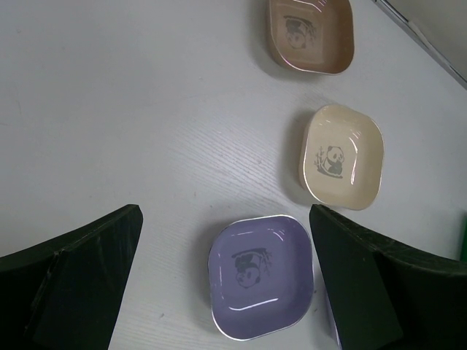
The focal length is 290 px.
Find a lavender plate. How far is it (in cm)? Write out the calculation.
Location: (263, 277)
Opposite edges: (256, 218), (266, 334)
Apparent size = √((266 - 256)² + (334 - 218)²) = 116 px
Physical size ≈ 14.2 cm
Depth = focal length · physical size / apparent size = 290 · 14.2 / 116 = 35.5 cm
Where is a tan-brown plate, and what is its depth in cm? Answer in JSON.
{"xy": [310, 36], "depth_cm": 42.9}
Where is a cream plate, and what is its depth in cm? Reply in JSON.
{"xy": [341, 157], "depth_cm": 44.4}
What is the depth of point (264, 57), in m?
0.399
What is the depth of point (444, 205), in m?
0.537
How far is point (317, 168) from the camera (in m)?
0.426
